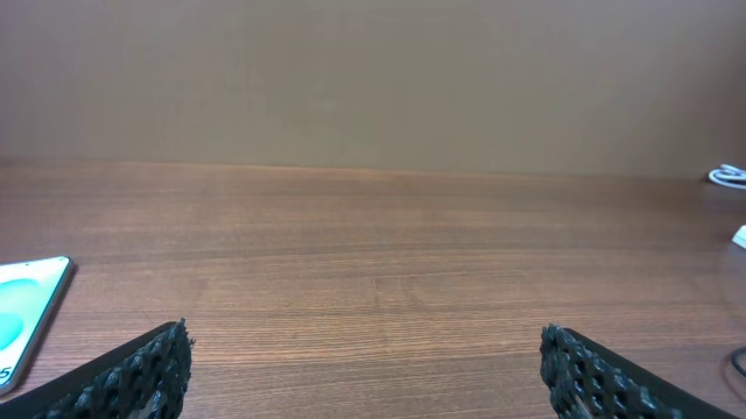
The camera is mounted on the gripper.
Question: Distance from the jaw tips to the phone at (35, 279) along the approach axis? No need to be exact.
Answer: 8 inches

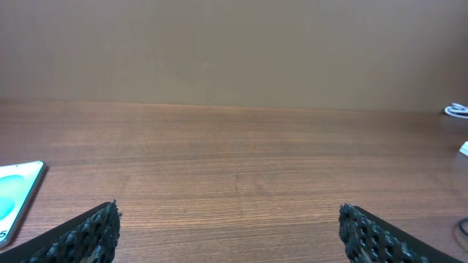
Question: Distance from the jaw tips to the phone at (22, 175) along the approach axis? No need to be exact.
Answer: 8 inches

